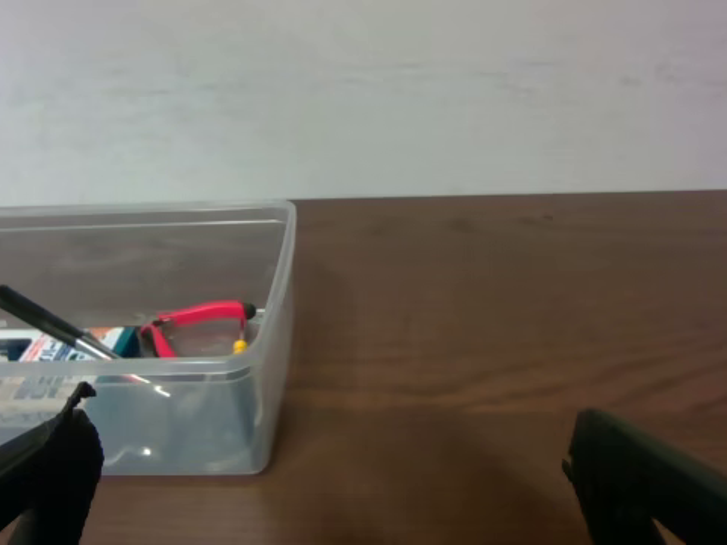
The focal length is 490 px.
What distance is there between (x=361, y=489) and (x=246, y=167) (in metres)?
0.44

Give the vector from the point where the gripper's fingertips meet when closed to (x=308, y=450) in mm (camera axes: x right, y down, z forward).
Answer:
(-27, 73, 201)

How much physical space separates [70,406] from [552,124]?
1.800 feet

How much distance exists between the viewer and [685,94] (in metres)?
0.56

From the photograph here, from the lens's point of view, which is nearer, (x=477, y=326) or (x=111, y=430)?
(x=111, y=430)

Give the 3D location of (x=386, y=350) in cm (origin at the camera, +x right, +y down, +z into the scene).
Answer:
(1.7, 5.9, 37.3)

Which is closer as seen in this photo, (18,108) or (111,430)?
(111,430)

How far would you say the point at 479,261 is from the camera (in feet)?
1.59

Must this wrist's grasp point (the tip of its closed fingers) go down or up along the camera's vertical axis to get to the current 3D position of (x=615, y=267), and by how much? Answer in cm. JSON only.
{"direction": "up", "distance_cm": 3.9}

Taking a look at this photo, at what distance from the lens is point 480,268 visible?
469mm

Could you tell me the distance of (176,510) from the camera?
0.26 metres

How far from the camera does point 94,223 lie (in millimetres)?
373

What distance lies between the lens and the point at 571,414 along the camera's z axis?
318 mm

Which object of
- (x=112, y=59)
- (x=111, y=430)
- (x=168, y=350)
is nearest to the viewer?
(x=111, y=430)

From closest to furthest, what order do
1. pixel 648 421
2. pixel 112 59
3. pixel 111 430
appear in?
pixel 111 430 → pixel 648 421 → pixel 112 59

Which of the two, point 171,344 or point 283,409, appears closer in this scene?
point 283,409

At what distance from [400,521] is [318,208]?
40.7 cm

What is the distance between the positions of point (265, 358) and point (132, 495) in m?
0.12

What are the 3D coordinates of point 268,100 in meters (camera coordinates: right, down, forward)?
(-0.110, -0.198, 0.559)

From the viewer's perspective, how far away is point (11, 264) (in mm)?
388

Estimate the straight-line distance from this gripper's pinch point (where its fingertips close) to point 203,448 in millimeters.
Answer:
199

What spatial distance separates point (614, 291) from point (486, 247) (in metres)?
0.12

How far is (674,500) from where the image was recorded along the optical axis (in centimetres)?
7.1

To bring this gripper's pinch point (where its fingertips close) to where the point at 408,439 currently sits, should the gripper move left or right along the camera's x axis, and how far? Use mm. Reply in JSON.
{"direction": "right", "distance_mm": 33}

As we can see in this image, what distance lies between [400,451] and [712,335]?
26.1cm

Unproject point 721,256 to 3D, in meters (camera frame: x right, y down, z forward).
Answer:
(0.334, -0.015, 0.479)

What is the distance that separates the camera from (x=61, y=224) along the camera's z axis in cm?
37.2
